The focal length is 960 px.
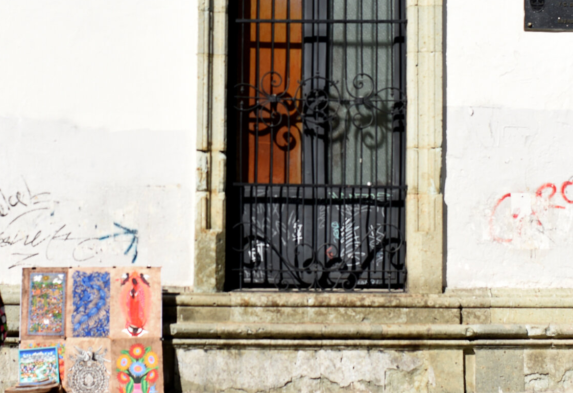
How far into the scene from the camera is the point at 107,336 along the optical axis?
7.11 metres

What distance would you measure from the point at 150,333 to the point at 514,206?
9.92 feet

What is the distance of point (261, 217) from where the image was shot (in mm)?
7755

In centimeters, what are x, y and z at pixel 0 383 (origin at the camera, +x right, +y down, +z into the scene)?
(-216, 141, 726)

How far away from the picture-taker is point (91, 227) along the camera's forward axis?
24.3 ft

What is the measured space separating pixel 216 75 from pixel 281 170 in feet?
3.12

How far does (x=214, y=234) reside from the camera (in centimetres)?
746

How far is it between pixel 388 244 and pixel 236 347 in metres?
1.49

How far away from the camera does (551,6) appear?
305 inches

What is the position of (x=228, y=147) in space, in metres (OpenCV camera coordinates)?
(-0.46, -0.39, 7.65)

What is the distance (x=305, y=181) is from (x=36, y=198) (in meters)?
2.14

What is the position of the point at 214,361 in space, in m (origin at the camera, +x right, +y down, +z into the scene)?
(-0.56, 1.25, 7.41)

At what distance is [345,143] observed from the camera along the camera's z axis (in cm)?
783

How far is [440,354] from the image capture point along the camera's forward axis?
7.62 meters

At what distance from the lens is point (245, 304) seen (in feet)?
24.4

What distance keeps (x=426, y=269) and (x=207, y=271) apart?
5.62ft

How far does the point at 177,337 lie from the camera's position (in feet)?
24.1

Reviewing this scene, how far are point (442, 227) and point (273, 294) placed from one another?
55.9 inches
